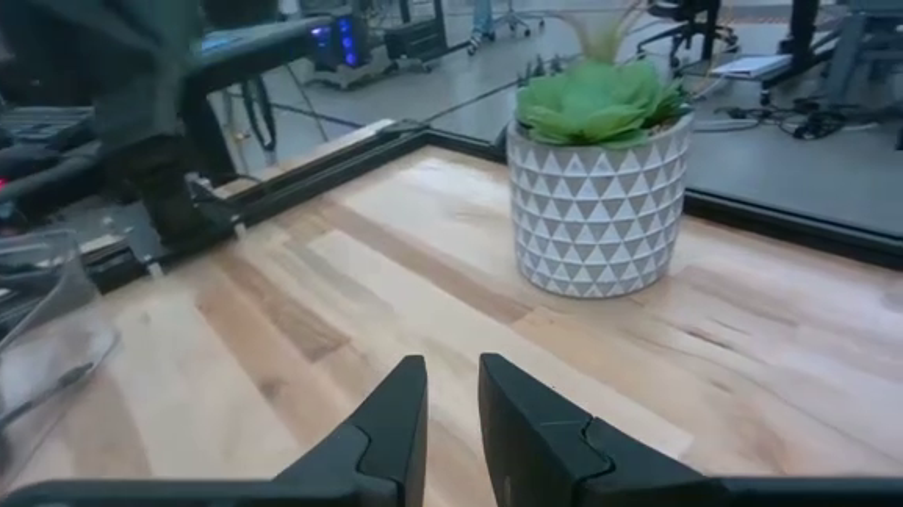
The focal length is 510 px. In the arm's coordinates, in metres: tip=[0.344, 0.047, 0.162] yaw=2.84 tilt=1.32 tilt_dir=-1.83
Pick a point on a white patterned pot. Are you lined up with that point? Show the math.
White patterned pot: at (601, 188)
Spot straight below the gripper: below the picture
Offset right in the picture ≈ 0.111 m
Offset up in the picture ≈ 0.244 m
Picture right, in the arm's axes = (cos(yaw), sin(yaw)) = (cos(2.84), sin(2.84)) = (-0.955, 0.297)
Picture up, in the arm's axes = (-sin(yaw), cos(yaw)) = (-0.297, -0.955)
Move = offset right · picture right + offset up · picture up = 0.111 · (-0.955, 0.297) + 0.244 · (-0.297, -0.955) = (-0.178, -0.200) m
Target = tip + move = (0.344, 0.047) + (-0.178, -0.200) = (0.166, -0.153) m
Distance to move = √((-0.178)² + (-0.200)²) = 0.268 m
Lined up (within 0.02 m)? 0.268 ≥ 0.02, so no
